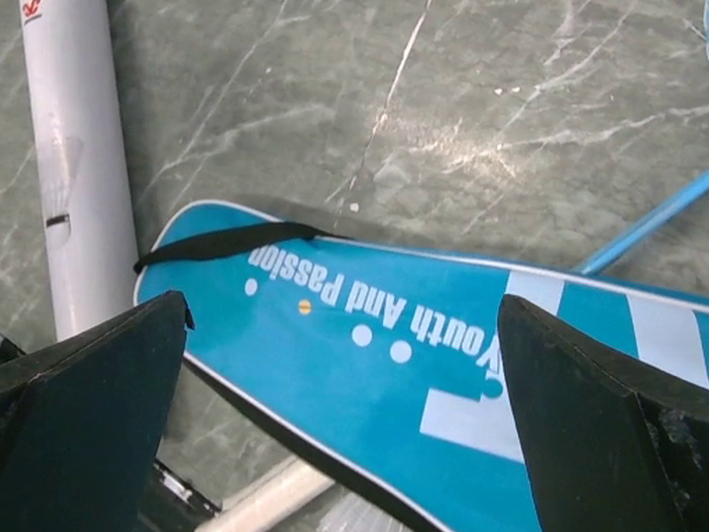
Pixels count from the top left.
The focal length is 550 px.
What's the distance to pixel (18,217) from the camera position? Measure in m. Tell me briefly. The camera is 0.516 m from pixel (18,217).
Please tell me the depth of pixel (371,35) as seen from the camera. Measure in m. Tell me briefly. It's about 0.373 m away.
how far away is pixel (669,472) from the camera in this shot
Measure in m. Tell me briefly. I'd estimate 0.068 m.
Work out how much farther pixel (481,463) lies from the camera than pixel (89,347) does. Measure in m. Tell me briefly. Pixel (481,463) is farther by 0.192 m.
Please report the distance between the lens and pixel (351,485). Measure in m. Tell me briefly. About 0.321 m.
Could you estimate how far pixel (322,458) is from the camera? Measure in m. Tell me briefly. Its depth is about 0.324 m.
